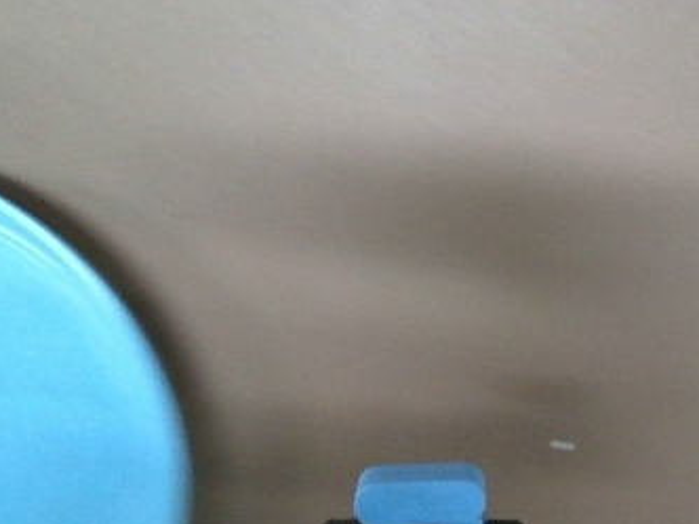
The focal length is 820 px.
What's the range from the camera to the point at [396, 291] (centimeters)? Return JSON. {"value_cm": 27}
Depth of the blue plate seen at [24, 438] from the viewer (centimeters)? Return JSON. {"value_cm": 29}
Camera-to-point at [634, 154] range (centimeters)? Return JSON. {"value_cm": 25}
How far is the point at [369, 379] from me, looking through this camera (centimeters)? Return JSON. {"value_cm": 27}
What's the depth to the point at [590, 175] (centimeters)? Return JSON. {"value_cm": 25}
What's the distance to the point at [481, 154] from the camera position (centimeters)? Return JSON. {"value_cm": 25}
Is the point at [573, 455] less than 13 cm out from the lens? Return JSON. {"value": false}
